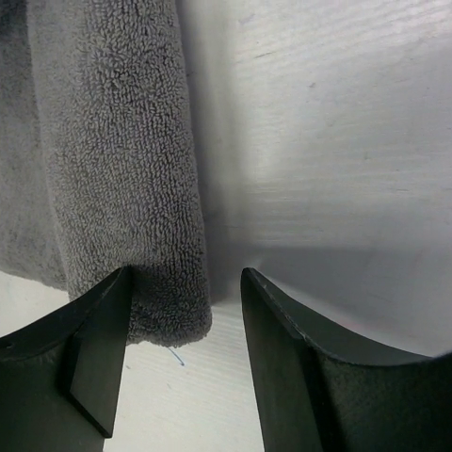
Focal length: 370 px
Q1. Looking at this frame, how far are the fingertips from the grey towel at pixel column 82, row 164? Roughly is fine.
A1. about 6 centimeters

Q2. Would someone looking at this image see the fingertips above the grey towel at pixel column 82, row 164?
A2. no

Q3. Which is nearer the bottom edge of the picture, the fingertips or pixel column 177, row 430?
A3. pixel column 177, row 430

